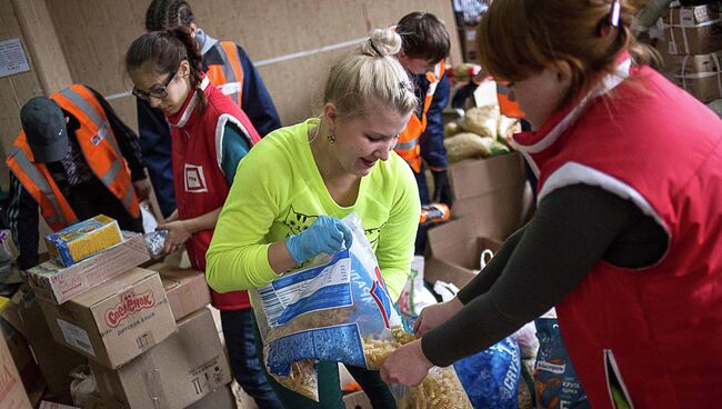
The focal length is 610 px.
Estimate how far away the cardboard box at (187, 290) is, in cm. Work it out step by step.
Edge pixels: (165, 268), (182, 319)
Physical size ≈ 16.7 cm
Size in the image = sqrt((182 - 165)^2 + (319 - 268)^2) = 54 px
Distance = focal length * physical size / size in the image = 610 * 16.7 / 54 = 188.6 cm
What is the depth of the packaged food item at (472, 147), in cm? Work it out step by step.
Edge pixels: (446, 149), (494, 141)
Physical size ≈ 23.5 cm
Size in the image = sqrt((494 - 446)^2 + (149 - 141)^2) = 49 px
Distance = focal length * physical size / size in the image = 610 * 23.5 / 49 = 292.6 cm
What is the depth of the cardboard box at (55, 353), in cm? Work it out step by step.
Edge pixels: (30, 303), (69, 395)
Physical size ≈ 35.6 cm
Size in the image = sqrt((69 - 30)^2 + (395 - 303)^2) = 100 px
Distance = focal length * physical size / size in the image = 610 * 35.6 / 100 = 217.2 cm
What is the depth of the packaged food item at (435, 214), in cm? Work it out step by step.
Edge pixels: (420, 215), (450, 212)
Physical size ≈ 13.7 cm
Size in the image = sqrt((450 - 420)^2 + (215 - 212)^2) = 30 px
Distance = focal length * physical size / size in the image = 610 * 13.7 / 30 = 278.6 cm
